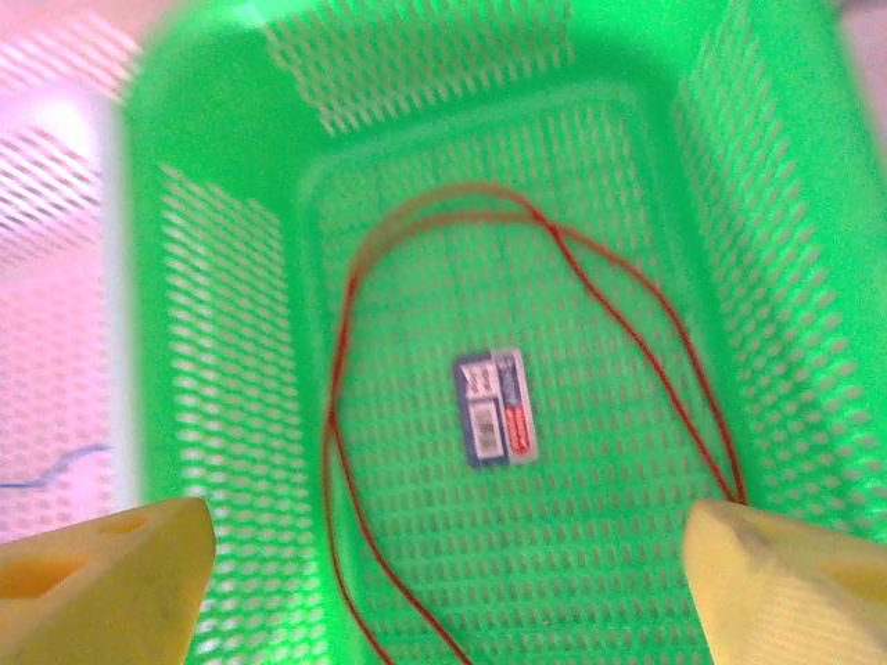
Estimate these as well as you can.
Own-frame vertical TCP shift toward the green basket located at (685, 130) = up
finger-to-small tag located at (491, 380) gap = 17.4 cm
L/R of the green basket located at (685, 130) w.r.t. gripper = right
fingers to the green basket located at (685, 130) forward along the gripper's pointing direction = 18.5 cm
